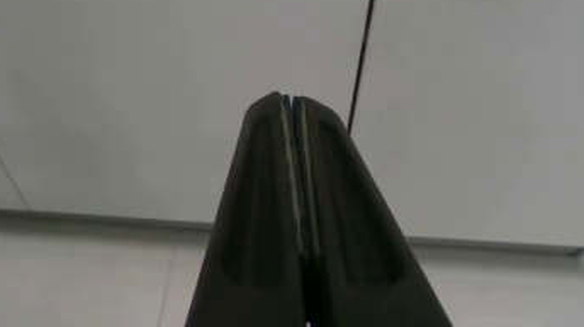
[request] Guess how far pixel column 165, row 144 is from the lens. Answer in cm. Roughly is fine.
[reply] 58 cm
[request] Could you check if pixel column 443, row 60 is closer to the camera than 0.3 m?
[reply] no
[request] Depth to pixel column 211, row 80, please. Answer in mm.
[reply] 502 mm
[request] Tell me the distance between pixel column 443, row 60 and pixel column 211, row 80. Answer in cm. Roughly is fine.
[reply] 20 cm
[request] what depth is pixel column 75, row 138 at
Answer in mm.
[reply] 573 mm
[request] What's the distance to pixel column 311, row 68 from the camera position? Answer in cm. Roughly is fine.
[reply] 49 cm
